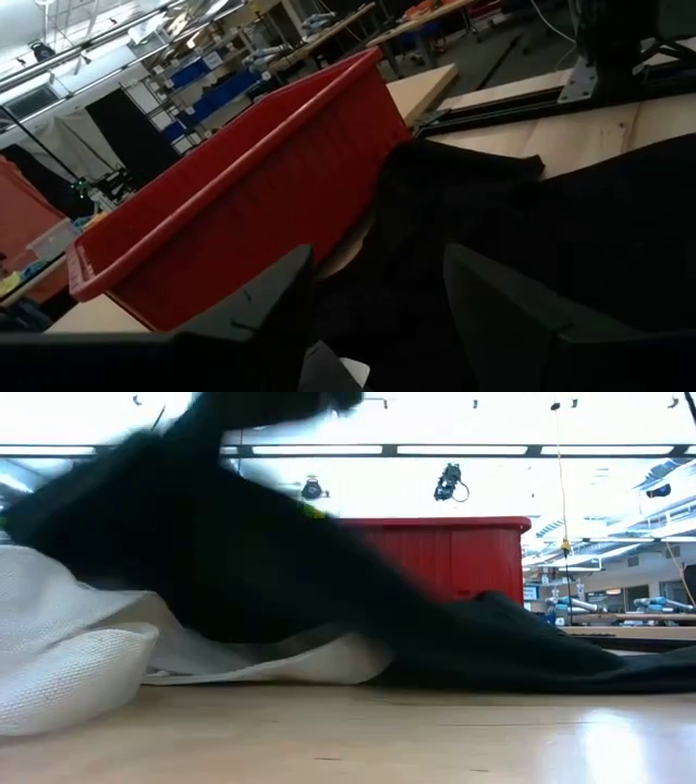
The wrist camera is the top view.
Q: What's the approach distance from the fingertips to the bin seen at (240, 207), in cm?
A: About 33.1 centimetres
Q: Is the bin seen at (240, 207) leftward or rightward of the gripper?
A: Left
